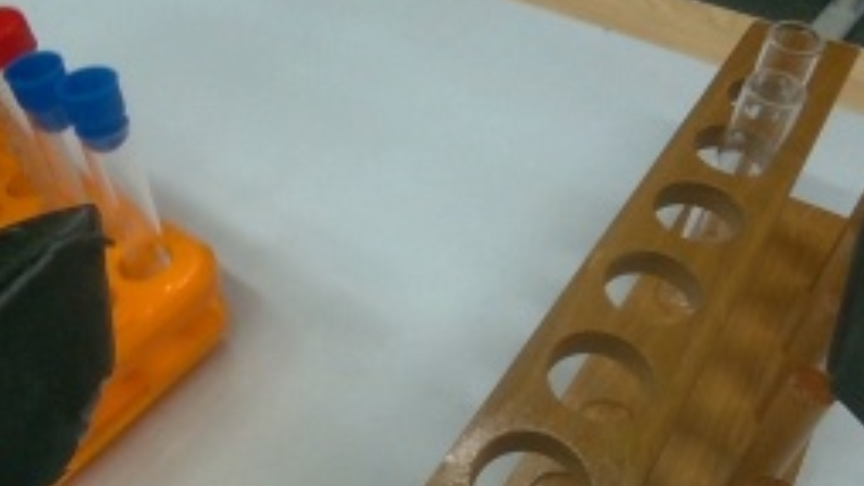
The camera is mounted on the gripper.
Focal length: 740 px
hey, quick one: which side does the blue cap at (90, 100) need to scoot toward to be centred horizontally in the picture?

Right

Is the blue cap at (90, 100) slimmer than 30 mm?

Yes

